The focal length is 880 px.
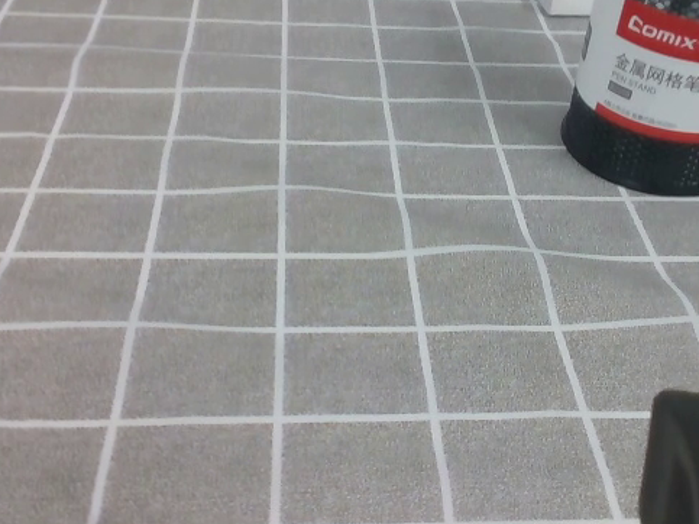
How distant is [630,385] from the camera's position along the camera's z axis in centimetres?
27.2

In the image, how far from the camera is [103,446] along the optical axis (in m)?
0.26

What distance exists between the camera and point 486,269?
0.32 metres

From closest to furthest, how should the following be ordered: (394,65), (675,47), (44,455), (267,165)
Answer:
(44,455) → (675,47) → (267,165) → (394,65)

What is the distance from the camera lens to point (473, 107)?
16.17 inches

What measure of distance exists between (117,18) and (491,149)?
0.23 meters

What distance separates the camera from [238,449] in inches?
10.26

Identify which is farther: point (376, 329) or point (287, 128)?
point (287, 128)

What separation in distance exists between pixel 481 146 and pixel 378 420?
0.16 metres

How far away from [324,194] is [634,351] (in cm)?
13.9

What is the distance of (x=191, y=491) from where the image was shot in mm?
250

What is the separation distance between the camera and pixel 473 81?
1.407ft

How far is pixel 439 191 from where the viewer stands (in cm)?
35.8

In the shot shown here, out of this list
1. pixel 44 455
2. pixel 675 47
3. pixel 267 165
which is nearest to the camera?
pixel 44 455

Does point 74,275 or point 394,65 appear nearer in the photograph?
point 74,275

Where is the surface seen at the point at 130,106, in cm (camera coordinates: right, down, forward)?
(-10.1, -7.2, 41.6)

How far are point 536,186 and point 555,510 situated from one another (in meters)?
0.16

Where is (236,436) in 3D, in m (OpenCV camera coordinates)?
(-0.033, 0.052, 0.264)

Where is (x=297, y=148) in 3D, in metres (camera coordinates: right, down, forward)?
(-0.023, -0.050, 0.386)

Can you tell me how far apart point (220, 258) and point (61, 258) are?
0.06 metres

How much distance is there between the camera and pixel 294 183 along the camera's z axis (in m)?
0.37

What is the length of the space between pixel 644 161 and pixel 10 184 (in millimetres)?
258

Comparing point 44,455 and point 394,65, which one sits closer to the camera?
point 44,455
